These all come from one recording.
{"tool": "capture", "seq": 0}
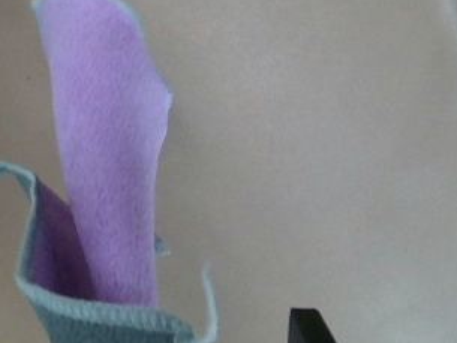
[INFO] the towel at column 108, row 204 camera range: 7.8 in
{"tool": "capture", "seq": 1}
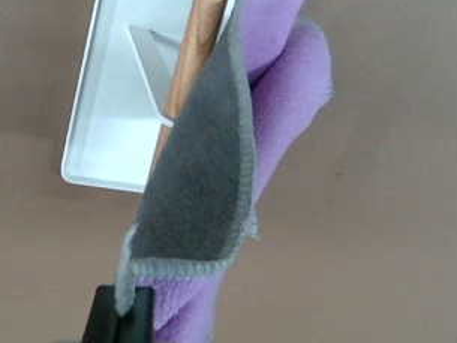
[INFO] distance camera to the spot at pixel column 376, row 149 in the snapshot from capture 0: 26.4 in
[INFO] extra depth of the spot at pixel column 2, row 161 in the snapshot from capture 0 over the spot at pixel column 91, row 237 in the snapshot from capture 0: 14.2 in
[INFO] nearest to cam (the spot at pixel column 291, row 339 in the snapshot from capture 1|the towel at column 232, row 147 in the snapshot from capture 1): the towel at column 232, row 147 in the snapshot from capture 1
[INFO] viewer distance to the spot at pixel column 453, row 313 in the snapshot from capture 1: 23.6 in
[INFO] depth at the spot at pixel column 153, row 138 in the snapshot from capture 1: 16.4 in
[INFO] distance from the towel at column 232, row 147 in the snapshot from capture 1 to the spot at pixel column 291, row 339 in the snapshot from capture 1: 17.0 in
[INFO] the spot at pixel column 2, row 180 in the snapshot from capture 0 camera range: 22.3 in
